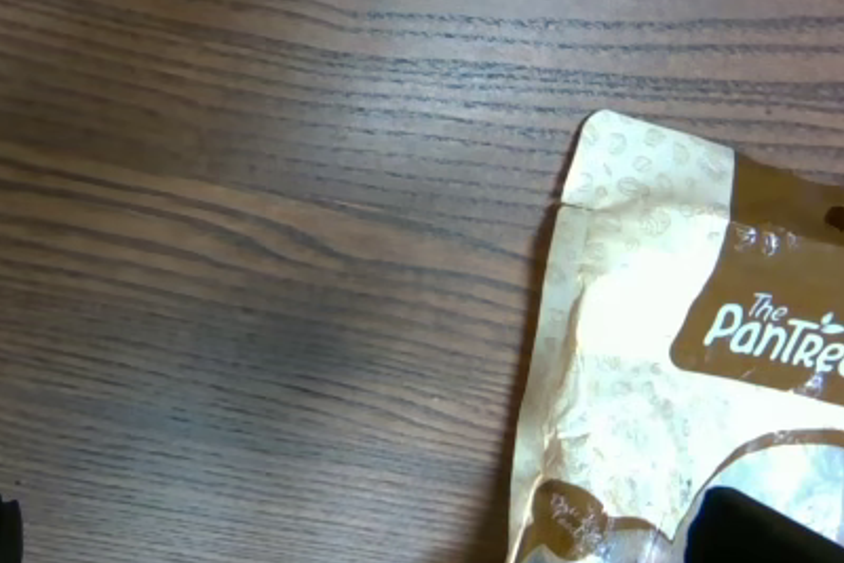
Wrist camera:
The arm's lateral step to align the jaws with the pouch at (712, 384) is 11cm to the right.
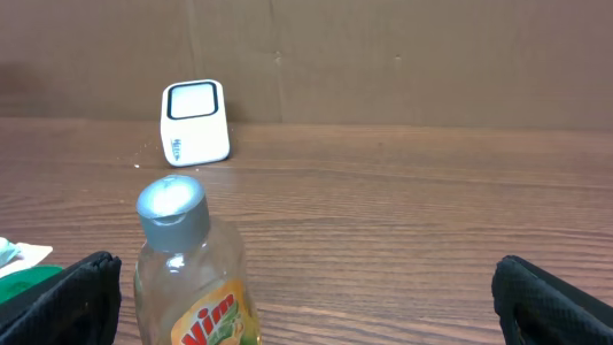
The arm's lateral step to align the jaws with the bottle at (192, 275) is 6cm to the left.
